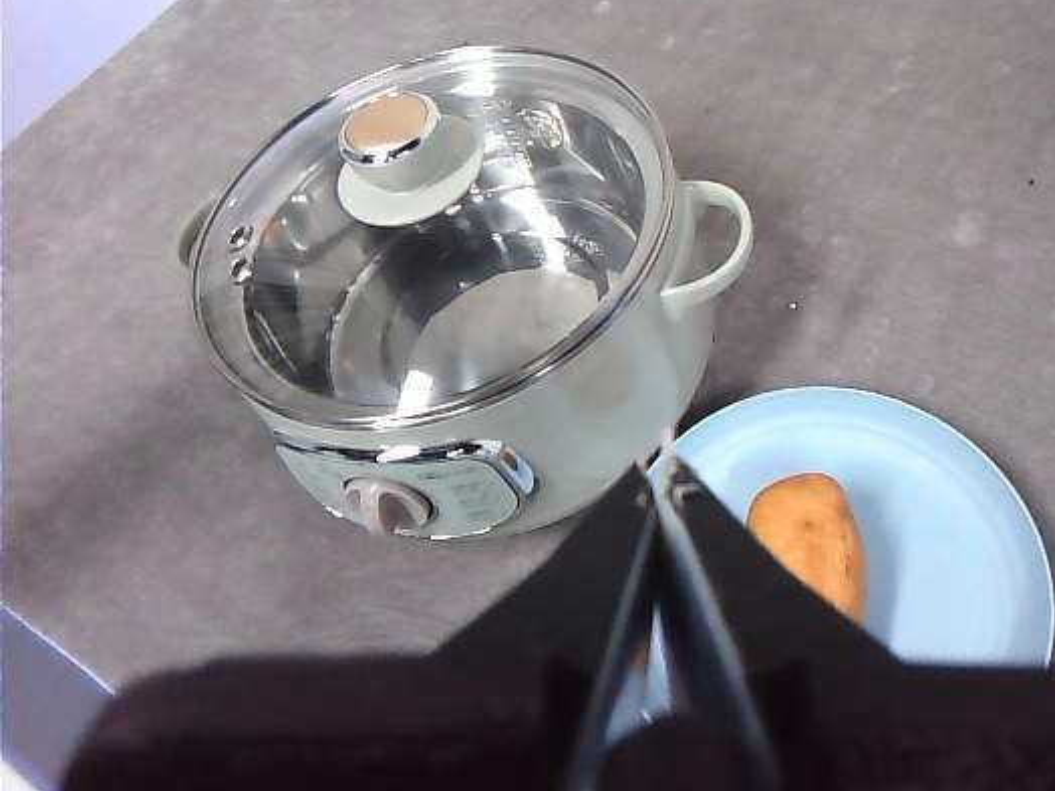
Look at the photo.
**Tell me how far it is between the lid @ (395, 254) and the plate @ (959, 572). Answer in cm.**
35 centimeters

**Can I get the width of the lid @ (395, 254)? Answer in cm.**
24 centimeters

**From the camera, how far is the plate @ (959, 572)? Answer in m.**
0.42 meters

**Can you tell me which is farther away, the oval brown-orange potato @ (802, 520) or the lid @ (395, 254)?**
the lid

